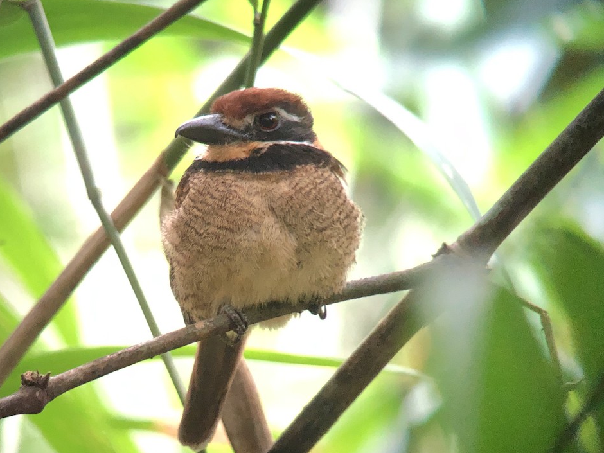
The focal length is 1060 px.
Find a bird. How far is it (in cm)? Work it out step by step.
Location: (254, 232)
Endpoints: (202, 448), (284, 90)
Size in pixels = √((284 - 202)² + (448 - 90)²) = 367 px
Physical size ≈ 13.3 cm
Distance from the camera = focal length · physical size / size in pixels = 1060 · 13.3 / 367 = 38.4 cm
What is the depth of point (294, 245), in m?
0.376
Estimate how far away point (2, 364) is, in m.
0.336
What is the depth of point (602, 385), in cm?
22.4
